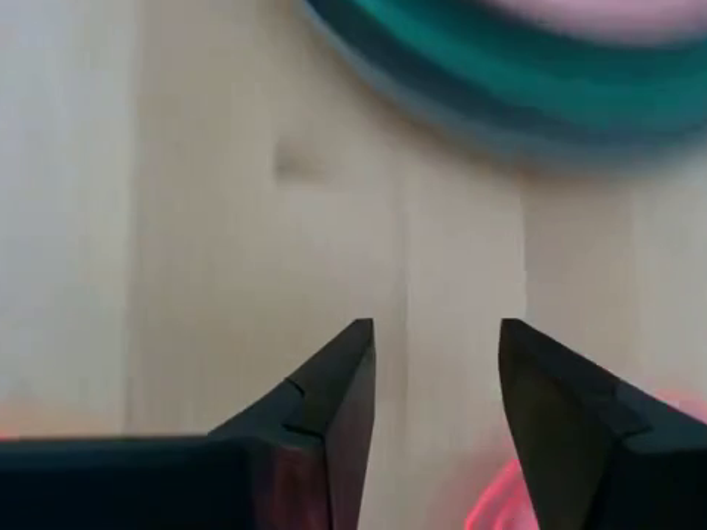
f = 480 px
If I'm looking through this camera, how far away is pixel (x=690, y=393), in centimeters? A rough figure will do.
approx. 18 centimeters
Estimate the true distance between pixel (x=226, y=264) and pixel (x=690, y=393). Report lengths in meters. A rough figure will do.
approx. 0.18 meters
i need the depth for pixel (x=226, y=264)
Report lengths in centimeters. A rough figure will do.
approx. 17 centimeters
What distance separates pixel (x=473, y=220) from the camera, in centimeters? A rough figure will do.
approx. 18 centimeters
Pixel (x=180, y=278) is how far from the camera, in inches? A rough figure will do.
approx. 7 inches
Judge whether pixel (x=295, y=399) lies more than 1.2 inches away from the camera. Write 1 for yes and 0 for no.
1
